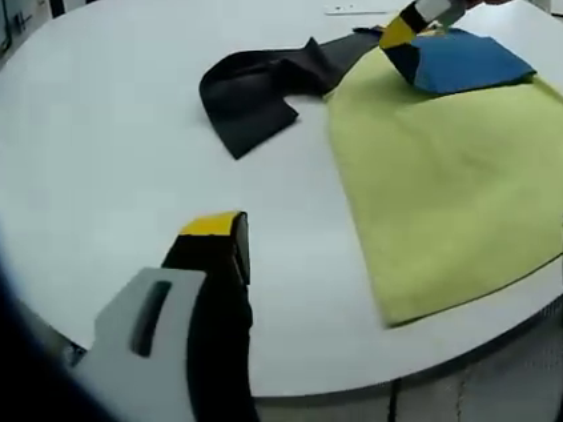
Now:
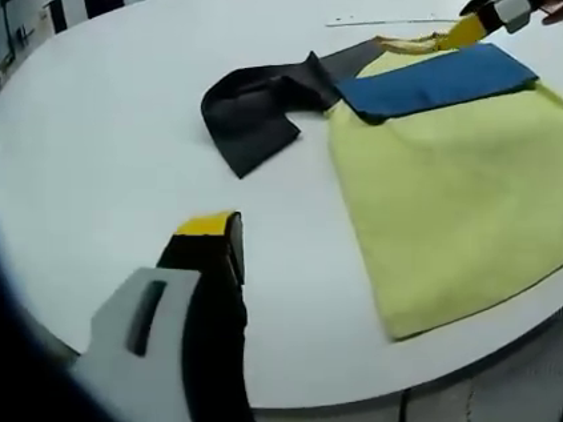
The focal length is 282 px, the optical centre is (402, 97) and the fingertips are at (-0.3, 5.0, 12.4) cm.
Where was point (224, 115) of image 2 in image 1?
[222, 96]
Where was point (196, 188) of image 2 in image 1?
[192, 169]
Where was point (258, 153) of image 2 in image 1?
[256, 135]
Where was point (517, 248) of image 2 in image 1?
[513, 236]
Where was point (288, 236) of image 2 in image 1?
[284, 218]
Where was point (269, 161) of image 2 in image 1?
[267, 143]
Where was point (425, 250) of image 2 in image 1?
[422, 236]
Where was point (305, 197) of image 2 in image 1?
[302, 180]
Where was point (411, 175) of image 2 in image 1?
[409, 161]
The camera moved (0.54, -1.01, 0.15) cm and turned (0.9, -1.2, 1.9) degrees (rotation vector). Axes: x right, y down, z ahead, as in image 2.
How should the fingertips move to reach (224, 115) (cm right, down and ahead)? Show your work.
Match in image 1: (222, 96)
Lens distortion: too large to triangulate
Estimated depth ≈ 27.7 cm
Right of the camera ≈ -20.6 cm
Down from the camera ≈ 2.0 cm
From the fingertips = (right, down, depth) - fingertips = (-20.6, 2.0, 27.7) - (-0.3, 5.0, 12.4) = (-20.3, -3.0, 15.3) cm
If I closed now, would that point be between the fingertips? no
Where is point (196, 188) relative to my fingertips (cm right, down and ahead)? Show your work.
Match in image 1: (192, 169)
Lens distortion: too large to triangulate
Estimated depth ≈ 21.7 cm
Right of the camera ≈ -20.9 cm
Down from the camera ≈ 9.2 cm
From the fingertips = (right, down, depth) - fingertips = (-20.9, 9.2, 21.7) - (-0.3, 5.0, 12.4) = (-20.6, 4.2, 9.3) cm
If I closed now, would that point be between the fingertips? no
